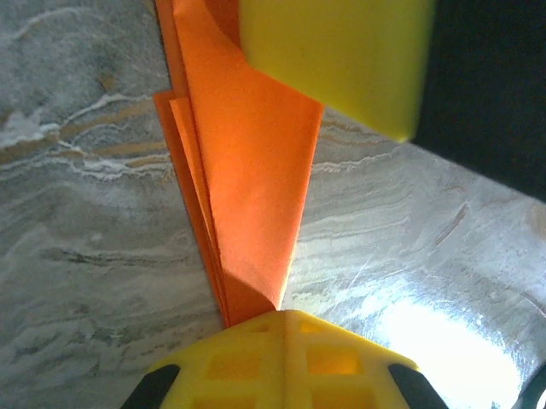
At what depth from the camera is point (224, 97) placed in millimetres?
69

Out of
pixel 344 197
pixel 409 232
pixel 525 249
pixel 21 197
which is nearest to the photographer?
pixel 21 197

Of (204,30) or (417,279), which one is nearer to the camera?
(204,30)

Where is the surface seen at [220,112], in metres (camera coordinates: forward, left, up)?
(0.069, 0.012, 0.019)

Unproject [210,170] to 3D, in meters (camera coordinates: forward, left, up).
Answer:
(0.072, 0.014, 0.007)

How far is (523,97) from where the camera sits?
0.03 m

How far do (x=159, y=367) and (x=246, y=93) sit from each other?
0.06m

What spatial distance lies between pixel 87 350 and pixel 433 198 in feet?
0.39

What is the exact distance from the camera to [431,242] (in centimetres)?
13.3

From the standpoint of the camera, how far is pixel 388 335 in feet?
0.43

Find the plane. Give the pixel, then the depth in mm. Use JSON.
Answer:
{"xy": [247, 170], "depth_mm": 76}

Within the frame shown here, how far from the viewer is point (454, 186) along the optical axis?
13.3 centimetres

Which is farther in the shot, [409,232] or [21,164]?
[409,232]

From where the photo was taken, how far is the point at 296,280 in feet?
0.32

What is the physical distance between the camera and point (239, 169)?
75 mm

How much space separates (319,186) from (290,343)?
4.2 centimetres

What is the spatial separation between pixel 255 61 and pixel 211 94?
0.49 inches

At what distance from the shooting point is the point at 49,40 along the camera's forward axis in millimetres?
52
